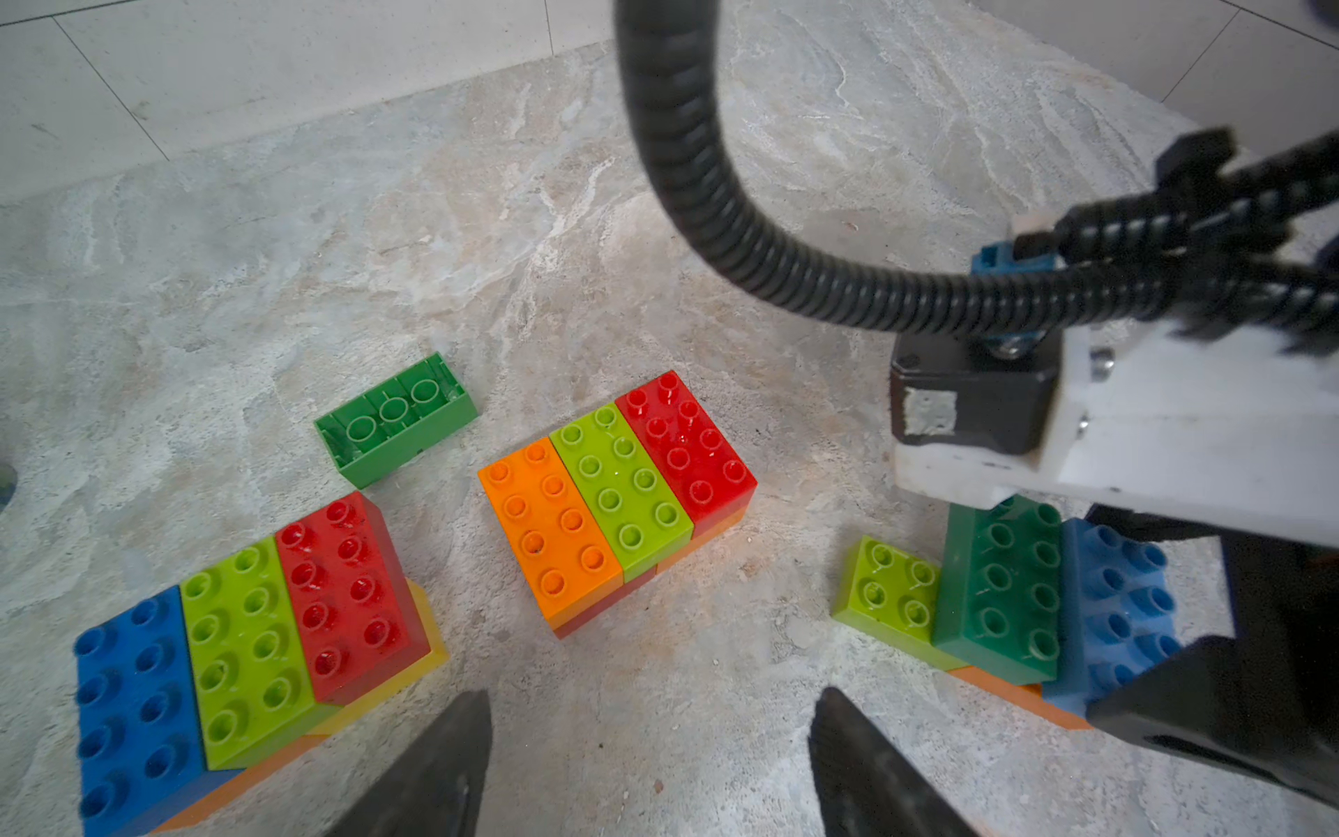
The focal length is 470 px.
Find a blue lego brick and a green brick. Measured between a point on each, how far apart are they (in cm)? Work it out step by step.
Blue lego brick: at (1118, 605), depth ≈ 15.3 cm
Green brick: at (415, 408), depth ≈ 22.6 cm
Offset in the image plane ≈ 27.5 cm
Depth offset = 22.6 - 15.3 = 7.3 cm
Straight-line distance = √(offset in the image plane² + depth offset²) = √(27.5² + 7.3²) = 28.5 cm
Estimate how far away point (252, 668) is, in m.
0.15
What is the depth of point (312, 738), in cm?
16.5
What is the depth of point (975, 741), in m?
0.18
